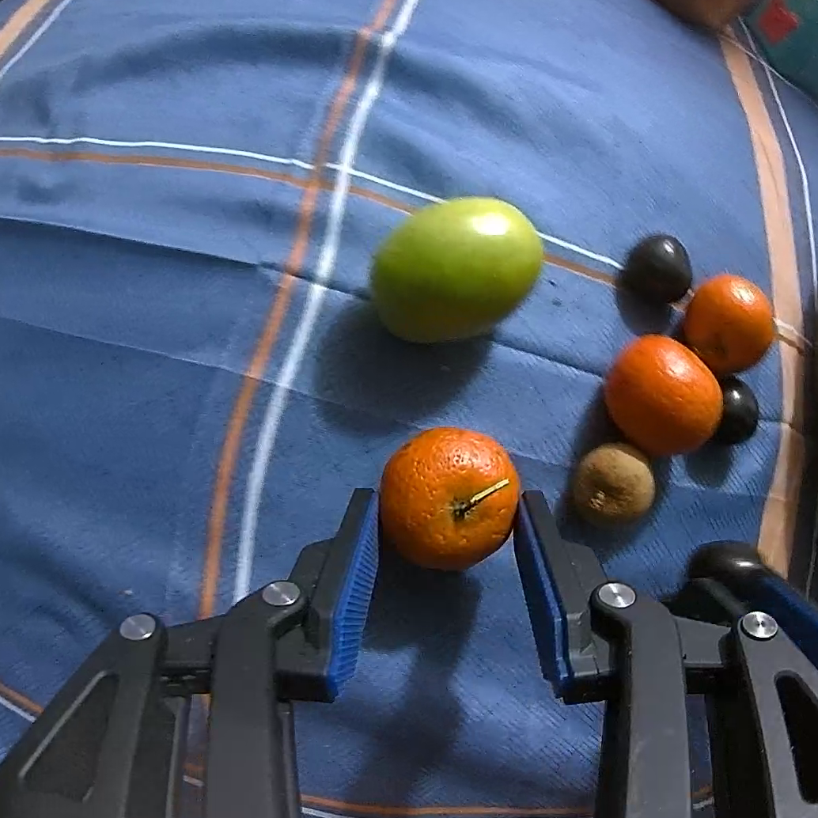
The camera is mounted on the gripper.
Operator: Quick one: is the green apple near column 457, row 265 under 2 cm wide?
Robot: No.
